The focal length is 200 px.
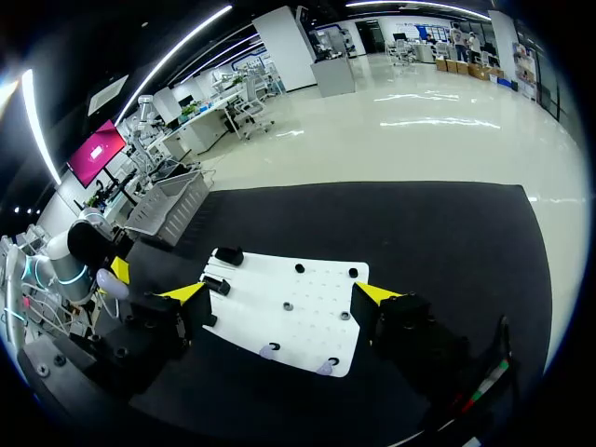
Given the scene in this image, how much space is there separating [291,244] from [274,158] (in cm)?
202.8

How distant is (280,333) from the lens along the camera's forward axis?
23.3 centimetres

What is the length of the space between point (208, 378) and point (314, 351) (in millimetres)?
179

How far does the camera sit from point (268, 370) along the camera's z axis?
0.204 m

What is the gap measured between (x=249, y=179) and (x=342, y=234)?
6.313ft

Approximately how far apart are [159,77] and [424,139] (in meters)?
6.232

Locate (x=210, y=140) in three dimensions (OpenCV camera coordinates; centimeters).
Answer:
(-154.8, -158.3, 359.9)

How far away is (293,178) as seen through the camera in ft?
5.914

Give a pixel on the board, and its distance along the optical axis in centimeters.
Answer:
[298,307], 25.1 centimeters

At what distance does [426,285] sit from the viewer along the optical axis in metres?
0.200

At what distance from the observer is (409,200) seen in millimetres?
296

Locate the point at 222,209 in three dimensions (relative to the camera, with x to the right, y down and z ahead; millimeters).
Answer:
(-168, -22, 493)

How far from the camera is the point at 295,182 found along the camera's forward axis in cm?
174.9

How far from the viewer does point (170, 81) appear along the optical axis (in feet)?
14.626

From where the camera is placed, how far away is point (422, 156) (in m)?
1.318

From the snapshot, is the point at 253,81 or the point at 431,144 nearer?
the point at 431,144

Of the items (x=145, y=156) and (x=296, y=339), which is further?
(x=145, y=156)

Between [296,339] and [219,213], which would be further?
[219,213]
